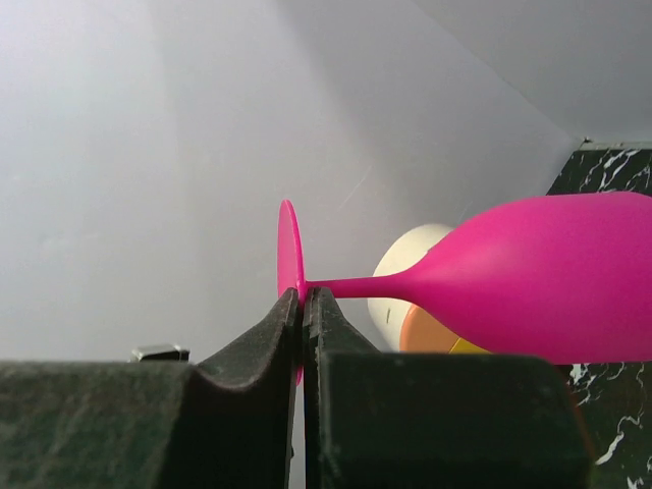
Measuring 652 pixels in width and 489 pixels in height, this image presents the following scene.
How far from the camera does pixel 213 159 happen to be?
66.4 cm

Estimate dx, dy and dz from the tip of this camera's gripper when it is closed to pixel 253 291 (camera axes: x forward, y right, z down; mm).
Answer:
(582, -126, 63)

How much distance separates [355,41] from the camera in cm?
66.7

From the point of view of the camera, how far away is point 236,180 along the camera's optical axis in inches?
26.77

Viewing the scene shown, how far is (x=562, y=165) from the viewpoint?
0.773 m

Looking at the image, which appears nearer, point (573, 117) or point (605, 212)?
point (605, 212)

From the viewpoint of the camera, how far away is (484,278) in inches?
6.32

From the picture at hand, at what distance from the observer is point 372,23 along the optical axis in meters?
0.666

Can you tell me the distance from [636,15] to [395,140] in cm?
35.6

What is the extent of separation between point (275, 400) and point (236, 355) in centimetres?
1.3

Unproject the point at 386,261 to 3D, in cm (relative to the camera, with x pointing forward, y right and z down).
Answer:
(63.3, 9.4, 2.1)

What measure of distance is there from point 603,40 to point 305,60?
42.7 cm

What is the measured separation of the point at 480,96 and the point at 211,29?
48.0 cm

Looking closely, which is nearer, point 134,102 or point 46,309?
point 134,102

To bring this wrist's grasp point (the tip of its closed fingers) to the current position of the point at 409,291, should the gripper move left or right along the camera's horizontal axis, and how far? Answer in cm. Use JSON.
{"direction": "right", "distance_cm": 4.4}

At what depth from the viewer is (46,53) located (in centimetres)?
58.6

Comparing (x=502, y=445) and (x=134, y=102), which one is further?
(x=134, y=102)

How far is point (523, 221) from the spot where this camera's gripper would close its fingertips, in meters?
0.095

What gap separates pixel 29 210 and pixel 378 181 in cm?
57.7

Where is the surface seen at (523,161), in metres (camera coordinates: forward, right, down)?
(0.779, 0.384, -0.170)

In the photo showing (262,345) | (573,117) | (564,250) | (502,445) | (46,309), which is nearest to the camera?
(502,445)

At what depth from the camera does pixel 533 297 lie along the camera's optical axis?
0.509 feet

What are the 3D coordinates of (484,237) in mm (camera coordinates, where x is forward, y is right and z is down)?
(168, 66, -4)

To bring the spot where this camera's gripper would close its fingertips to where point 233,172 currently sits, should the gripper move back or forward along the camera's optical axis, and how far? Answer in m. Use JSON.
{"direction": "forward", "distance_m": 0.527}

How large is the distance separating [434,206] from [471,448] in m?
0.765

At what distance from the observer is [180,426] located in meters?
0.034

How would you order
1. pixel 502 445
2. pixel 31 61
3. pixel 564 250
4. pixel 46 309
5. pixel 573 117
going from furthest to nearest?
pixel 573 117 > pixel 46 309 > pixel 31 61 > pixel 564 250 > pixel 502 445
